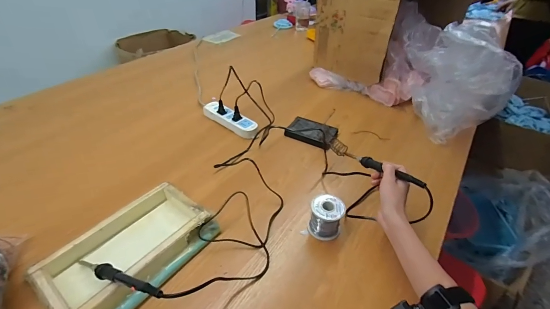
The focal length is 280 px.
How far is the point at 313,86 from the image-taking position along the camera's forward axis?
101.9 centimetres

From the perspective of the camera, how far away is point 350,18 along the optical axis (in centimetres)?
90.8

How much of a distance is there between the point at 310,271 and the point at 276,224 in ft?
0.36

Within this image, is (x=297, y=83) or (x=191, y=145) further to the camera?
(x=297, y=83)

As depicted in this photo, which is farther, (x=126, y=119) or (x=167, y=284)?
(x=126, y=119)

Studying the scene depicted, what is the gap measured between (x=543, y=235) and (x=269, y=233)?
1.12 metres

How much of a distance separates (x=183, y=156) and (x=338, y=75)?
2.011 feet

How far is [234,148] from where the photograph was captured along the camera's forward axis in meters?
0.74

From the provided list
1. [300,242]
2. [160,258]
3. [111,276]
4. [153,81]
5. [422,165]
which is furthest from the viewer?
[153,81]

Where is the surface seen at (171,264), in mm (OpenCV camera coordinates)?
(-172, 183, 466)

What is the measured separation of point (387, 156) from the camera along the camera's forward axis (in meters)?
0.73

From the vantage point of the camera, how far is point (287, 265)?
49.1 centimetres

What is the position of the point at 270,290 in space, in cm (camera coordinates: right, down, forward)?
(-0.7, 22.1, 45.7)

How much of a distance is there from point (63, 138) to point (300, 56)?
959 millimetres

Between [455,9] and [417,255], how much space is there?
164.2 cm

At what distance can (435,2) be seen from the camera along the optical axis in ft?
3.24

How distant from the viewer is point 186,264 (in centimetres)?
47.9

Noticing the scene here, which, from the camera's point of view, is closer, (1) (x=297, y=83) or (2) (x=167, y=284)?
(2) (x=167, y=284)

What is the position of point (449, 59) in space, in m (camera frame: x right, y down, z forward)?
(0.440, -0.241, 0.709)

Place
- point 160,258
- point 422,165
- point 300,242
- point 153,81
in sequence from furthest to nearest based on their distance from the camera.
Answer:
point 153,81 > point 422,165 > point 300,242 > point 160,258

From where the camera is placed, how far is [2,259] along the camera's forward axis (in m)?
0.43

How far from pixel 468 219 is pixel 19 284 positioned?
1.32 m

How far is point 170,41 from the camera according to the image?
6.713 ft
